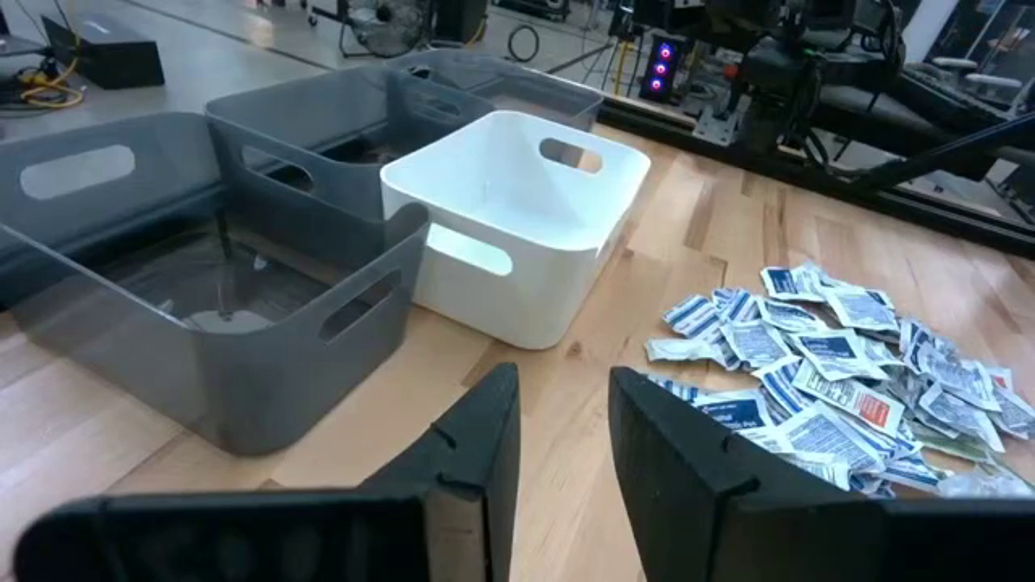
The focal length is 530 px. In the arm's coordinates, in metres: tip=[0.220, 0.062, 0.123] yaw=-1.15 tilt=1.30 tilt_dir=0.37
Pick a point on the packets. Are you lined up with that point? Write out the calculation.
Packets: pixel (833, 375)
Where the gripper would land if lowered straight down: below the image
Offset right in the image ≈ 0.223 m
Offset up in the image ≈ 0.168 m
Image right, in the arm's axes = (cos(yaw), sin(yaw)) = (cos(-1.15), sin(-1.15)) = (0.408, -0.913)
Image up, in the arm's axes = (-sin(yaw), cos(yaw)) = (0.913, 0.408)
Move = offset right · image right + offset up · image up = 0.223 · (0.408, -0.913) + 0.168 · (0.913, 0.408) = (0.244, -0.135) m
Goal = tip + move = (0.220, 0.062) + (0.244, -0.135) = (0.464, -0.073) m
Length of the move = √(0.244² + (-0.135)²) = 0.279 m
Lined up (within 0.02 m)? 0.279 ≥ 0.02, so no
